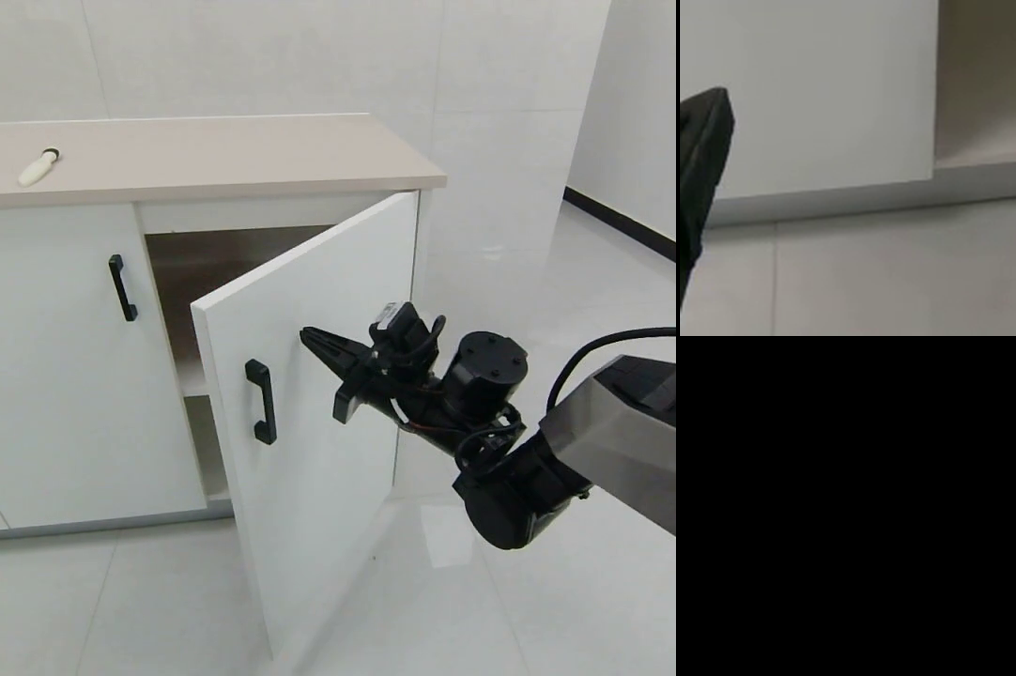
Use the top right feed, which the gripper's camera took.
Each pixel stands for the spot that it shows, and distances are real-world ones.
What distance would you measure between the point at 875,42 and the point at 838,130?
0.125 meters

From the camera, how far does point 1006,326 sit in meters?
0.816

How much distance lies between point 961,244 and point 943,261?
38mm

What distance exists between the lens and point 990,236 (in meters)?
0.912

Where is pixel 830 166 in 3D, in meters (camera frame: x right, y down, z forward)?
(-0.018, -0.002, 0.830)

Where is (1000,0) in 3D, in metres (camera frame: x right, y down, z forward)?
(0.250, -0.273, 1.066)

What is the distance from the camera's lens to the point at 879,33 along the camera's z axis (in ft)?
2.330

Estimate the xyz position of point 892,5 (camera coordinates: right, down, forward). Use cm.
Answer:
(4.7, -16.8, 68.9)

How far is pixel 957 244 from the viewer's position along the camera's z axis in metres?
0.909

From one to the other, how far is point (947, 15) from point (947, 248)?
0.380m

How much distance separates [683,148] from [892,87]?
2.152ft

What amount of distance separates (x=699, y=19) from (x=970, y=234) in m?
0.457

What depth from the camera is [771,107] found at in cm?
76.6

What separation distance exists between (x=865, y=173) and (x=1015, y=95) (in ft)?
0.848

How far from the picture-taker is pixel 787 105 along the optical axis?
765 millimetres

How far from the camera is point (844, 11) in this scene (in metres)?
0.691

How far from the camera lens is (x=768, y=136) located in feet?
2.601

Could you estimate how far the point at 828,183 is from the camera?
0.846 m
